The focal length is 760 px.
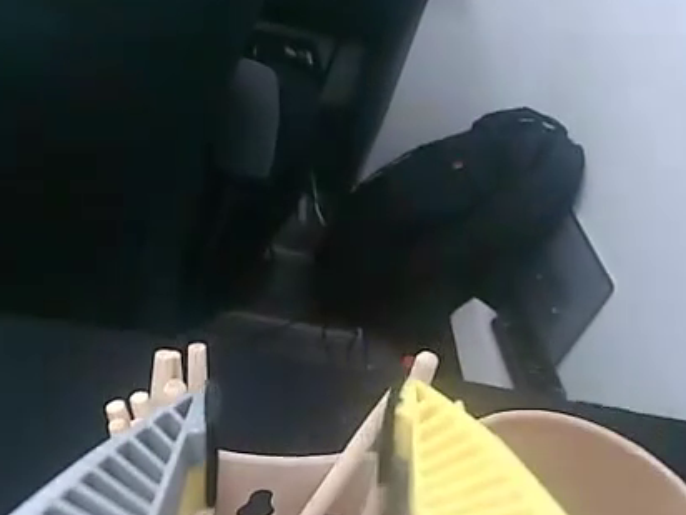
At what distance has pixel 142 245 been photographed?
2.329 ft

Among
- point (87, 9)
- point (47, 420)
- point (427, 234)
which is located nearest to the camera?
point (47, 420)

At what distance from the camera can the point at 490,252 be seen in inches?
47.70

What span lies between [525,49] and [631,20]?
0.775 feet

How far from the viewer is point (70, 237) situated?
0.690 m

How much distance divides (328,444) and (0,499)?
0.177 m

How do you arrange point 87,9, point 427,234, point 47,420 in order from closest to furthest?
point 47,420, point 87,9, point 427,234

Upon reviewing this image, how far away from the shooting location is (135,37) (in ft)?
1.867

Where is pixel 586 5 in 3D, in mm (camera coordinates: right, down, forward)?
(338, -350, 1089)

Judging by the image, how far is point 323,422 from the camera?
44.5 centimetres

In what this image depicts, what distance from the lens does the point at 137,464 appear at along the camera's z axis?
0.101 meters

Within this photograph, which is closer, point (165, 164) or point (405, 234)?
point (165, 164)

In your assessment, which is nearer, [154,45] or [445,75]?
[154,45]

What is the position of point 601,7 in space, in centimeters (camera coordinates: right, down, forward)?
(34.8, -33.7, 105.7)

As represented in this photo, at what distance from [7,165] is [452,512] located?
62.2 cm

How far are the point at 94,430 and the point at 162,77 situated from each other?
0.312 metres

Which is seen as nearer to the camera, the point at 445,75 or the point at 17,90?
the point at 17,90

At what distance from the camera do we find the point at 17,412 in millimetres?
377

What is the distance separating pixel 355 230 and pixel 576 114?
1.401 ft

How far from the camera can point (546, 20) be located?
117.3 cm

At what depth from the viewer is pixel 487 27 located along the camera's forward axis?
1.317m

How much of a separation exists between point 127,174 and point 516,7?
2.692ft

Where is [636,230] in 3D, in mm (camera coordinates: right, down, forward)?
(363, -33, 970)
